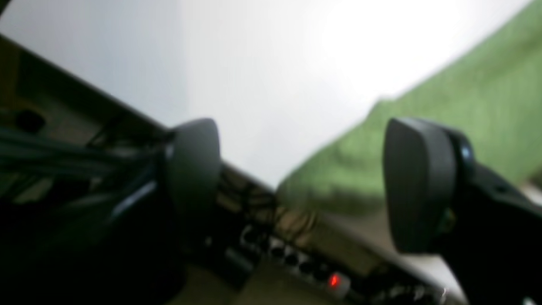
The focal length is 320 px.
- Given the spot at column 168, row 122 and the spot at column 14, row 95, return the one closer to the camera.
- the spot at column 168, row 122
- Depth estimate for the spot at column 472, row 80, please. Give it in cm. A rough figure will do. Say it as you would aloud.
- nineteen centimetres
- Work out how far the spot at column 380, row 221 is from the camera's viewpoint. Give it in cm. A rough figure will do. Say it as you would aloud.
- nineteen centimetres
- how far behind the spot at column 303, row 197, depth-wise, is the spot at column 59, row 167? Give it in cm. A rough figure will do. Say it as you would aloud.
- fifty-three centimetres
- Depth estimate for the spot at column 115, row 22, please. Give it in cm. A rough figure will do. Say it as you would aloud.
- twenty-four centimetres
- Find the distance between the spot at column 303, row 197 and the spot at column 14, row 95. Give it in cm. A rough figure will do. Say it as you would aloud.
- one hundred twenty-seven centimetres
